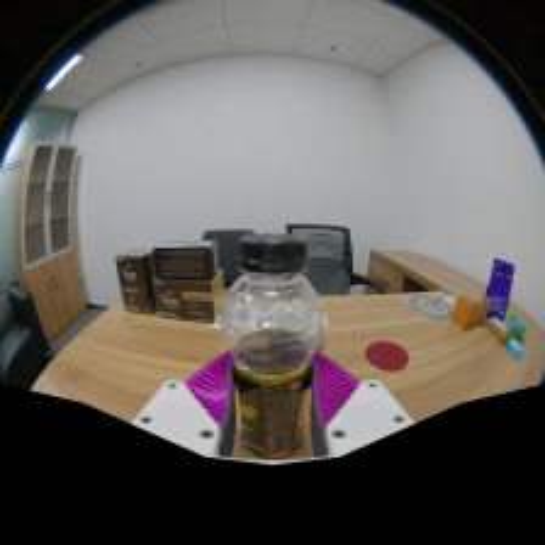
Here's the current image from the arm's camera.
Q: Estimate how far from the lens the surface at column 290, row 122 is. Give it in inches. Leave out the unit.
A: 54.8
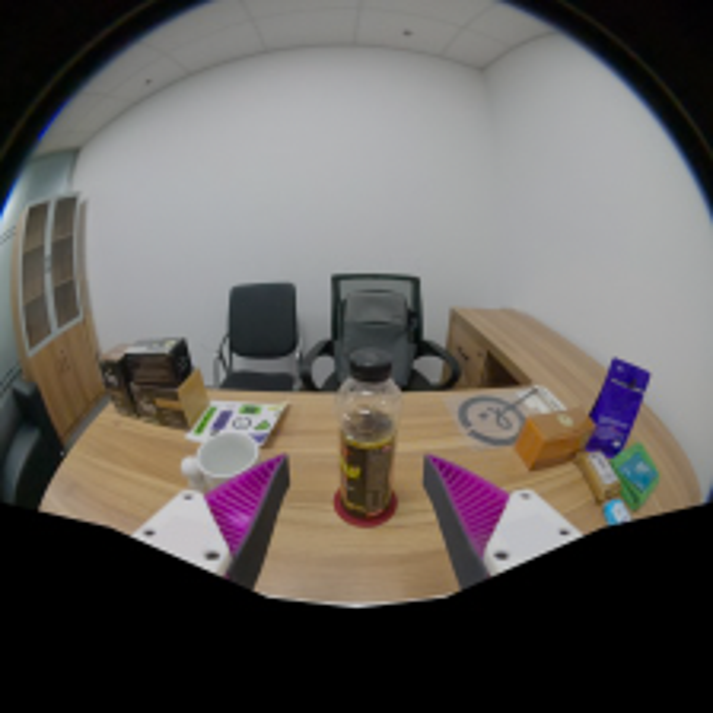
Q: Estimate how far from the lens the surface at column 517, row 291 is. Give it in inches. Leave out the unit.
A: 56.1
